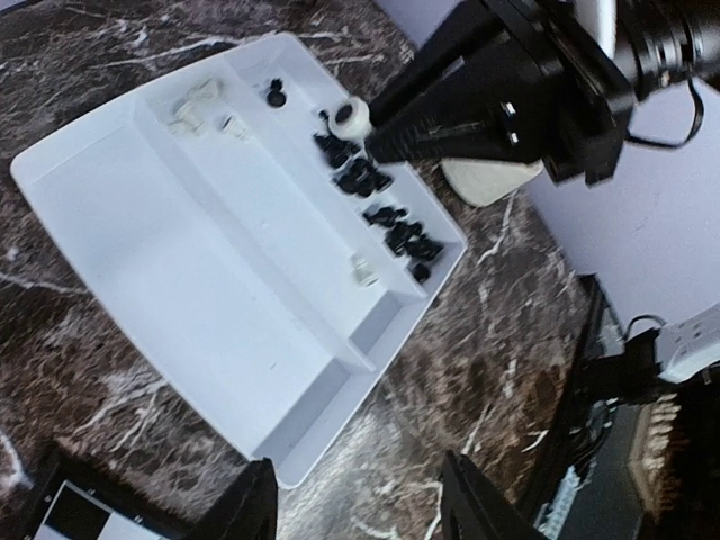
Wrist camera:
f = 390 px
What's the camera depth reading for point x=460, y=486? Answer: 7 cm
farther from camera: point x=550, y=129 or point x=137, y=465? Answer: Point x=137, y=465
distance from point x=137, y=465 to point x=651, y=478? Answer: 84 cm
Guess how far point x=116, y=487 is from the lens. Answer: 18 cm
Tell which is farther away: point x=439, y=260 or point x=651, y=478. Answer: Point x=651, y=478
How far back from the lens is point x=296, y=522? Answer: 23 cm
